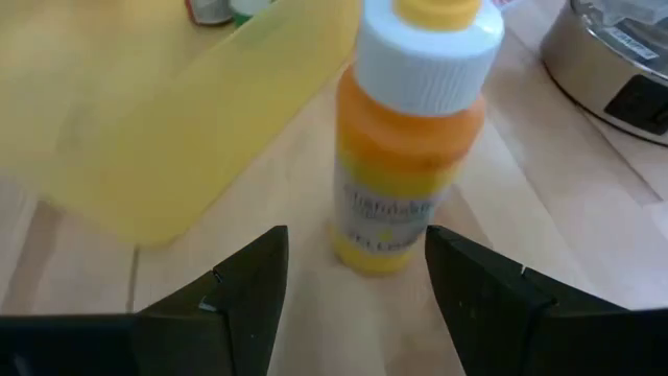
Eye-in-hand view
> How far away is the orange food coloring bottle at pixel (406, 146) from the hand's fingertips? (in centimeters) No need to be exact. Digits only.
5
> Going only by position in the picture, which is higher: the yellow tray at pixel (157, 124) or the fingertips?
the yellow tray at pixel (157, 124)
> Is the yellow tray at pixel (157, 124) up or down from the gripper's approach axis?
up
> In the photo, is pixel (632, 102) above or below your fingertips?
above
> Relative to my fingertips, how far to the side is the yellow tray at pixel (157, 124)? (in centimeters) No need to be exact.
6 left
